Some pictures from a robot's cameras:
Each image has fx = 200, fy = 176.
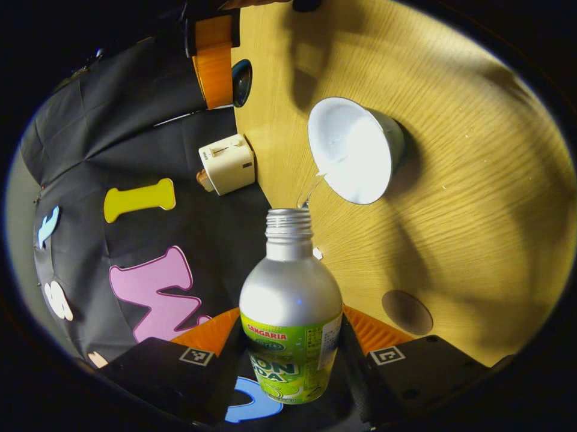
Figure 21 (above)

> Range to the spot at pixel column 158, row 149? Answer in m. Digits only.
0.519
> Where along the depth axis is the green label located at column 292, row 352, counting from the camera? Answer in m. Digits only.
0.081
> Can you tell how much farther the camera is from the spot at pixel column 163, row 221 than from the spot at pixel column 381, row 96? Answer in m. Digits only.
0.358
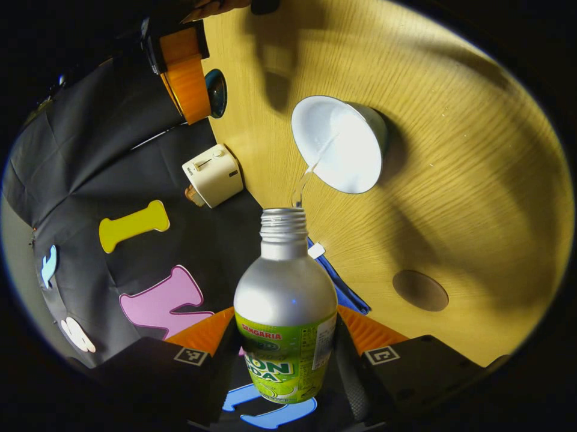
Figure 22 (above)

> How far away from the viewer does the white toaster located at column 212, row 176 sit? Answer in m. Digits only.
0.487
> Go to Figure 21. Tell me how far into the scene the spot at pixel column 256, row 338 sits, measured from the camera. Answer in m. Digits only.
0.087
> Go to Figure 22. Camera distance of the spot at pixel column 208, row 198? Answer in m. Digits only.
0.539
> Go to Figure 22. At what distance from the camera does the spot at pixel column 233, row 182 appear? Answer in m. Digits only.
0.565
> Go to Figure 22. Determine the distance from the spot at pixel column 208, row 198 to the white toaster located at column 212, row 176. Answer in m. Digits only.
0.086
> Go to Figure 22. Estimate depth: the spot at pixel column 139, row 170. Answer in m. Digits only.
0.499
